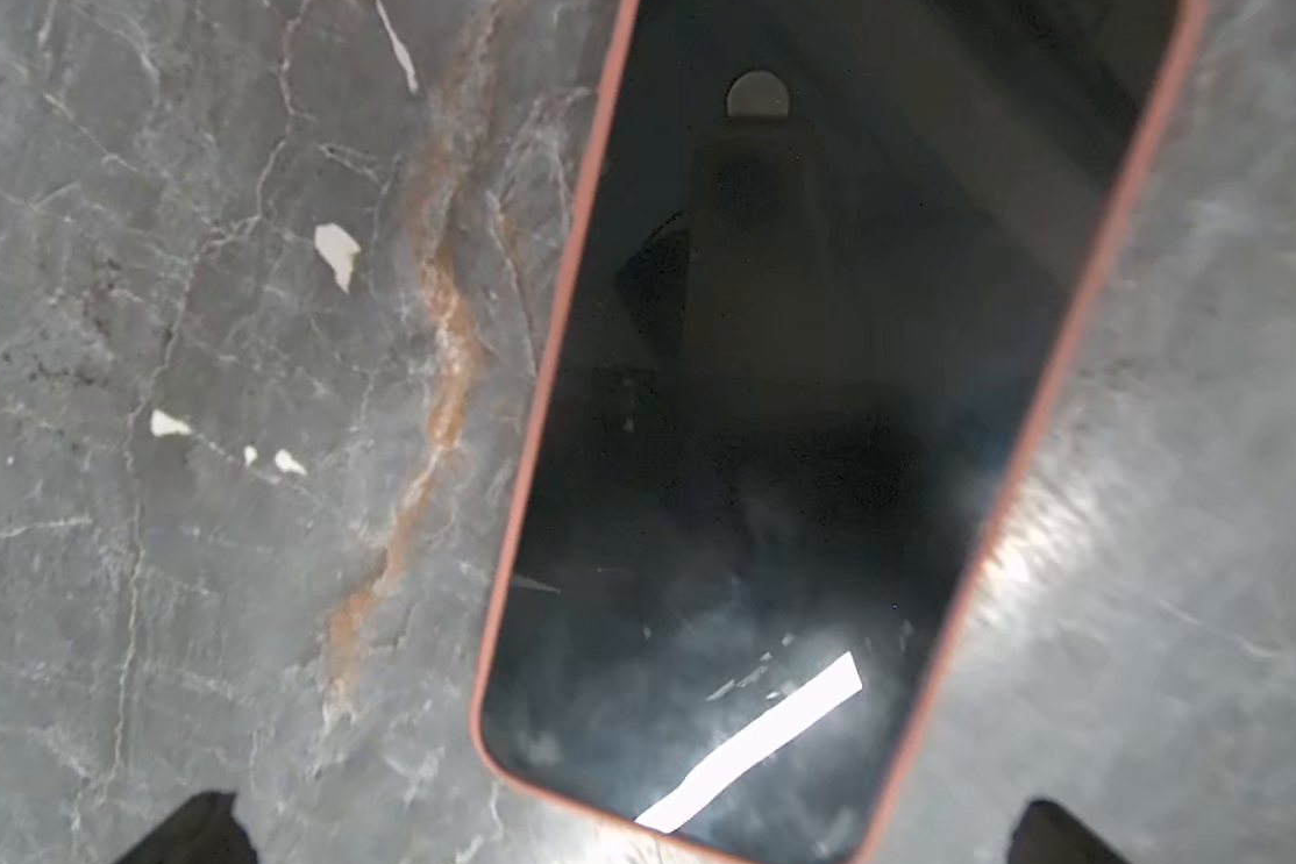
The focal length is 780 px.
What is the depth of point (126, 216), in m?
0.142
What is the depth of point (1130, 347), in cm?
12.4
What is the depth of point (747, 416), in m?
0.129
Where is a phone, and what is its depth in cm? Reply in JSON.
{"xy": [904, 29], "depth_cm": 11.3}
